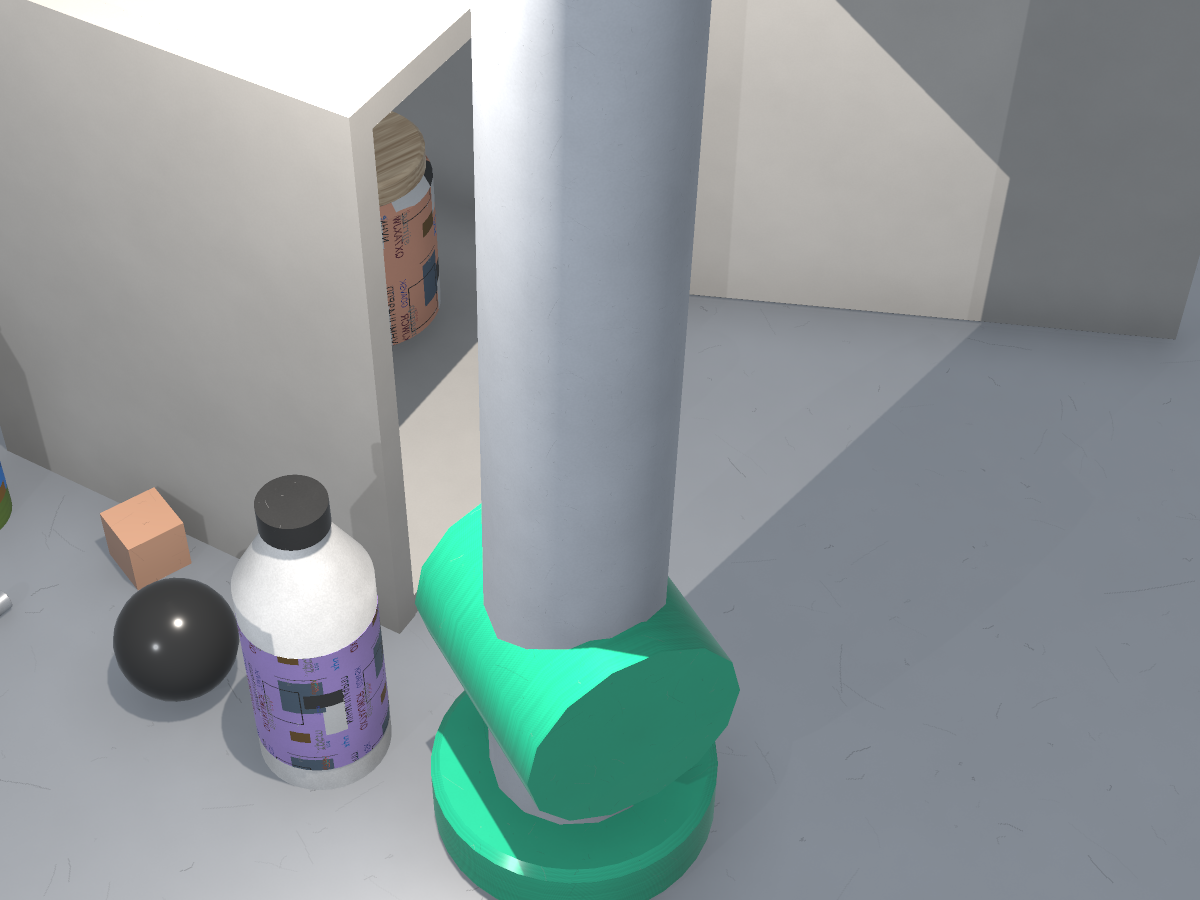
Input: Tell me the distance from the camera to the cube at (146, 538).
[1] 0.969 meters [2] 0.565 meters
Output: 1
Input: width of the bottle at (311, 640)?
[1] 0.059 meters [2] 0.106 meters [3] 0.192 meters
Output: 1
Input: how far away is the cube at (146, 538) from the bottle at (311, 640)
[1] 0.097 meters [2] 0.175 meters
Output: 2
